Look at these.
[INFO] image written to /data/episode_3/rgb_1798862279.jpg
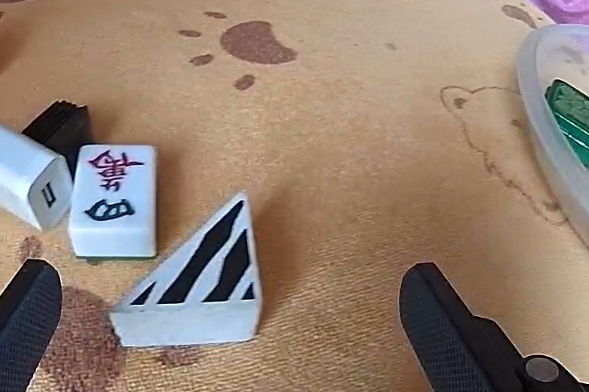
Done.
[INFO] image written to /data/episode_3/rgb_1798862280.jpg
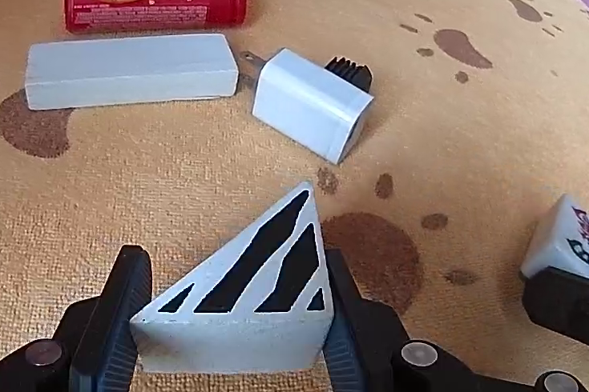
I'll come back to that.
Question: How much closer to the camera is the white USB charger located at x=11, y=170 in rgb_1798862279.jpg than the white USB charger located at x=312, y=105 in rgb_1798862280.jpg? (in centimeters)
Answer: 3.1

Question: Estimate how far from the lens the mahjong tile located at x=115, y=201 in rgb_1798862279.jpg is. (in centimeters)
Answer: 16.2

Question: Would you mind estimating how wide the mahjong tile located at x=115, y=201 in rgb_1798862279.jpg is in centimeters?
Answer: 2.9

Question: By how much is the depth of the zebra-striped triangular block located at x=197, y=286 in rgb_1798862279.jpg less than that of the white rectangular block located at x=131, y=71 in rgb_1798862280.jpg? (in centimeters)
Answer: 6.9

